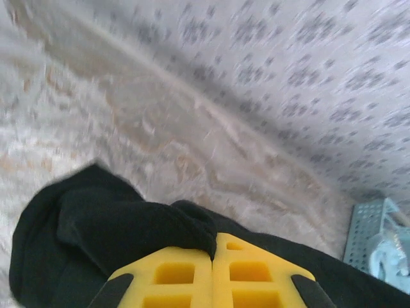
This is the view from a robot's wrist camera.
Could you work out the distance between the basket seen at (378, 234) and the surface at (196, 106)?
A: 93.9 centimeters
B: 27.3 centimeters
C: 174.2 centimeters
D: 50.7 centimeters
D: 50.7 centimeters

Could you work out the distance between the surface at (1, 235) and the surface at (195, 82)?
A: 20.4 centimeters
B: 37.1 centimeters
B: 37.1 centimeters

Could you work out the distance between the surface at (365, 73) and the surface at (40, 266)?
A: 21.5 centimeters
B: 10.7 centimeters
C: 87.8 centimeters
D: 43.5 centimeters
D: 43.5 centimeters

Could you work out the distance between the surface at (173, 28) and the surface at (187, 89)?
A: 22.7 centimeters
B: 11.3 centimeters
B: 11.3 centimeters

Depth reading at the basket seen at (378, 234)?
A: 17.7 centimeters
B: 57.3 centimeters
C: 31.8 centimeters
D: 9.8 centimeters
B: 57.3 centimeters

